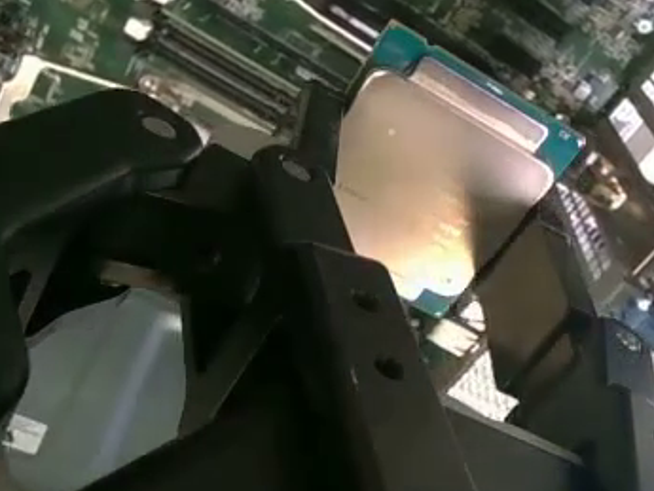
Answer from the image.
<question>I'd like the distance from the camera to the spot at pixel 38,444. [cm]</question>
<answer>33.9cm</answer>
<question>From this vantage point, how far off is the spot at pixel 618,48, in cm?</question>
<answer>33.4cm</answer>
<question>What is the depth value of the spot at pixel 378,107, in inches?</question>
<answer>5.4in</answer>
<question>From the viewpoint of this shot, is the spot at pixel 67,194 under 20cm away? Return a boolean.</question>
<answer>True</answer>
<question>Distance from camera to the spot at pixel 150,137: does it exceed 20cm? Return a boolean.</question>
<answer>False</answer>
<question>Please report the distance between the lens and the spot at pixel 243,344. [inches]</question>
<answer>3.9in</answer>
